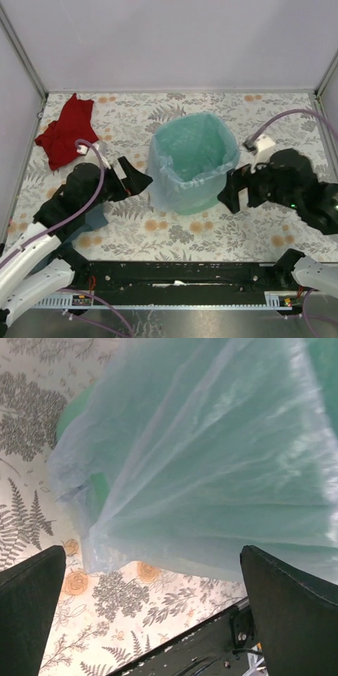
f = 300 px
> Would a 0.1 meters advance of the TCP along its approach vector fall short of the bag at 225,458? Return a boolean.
False
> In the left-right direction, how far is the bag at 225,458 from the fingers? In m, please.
right: 0.037
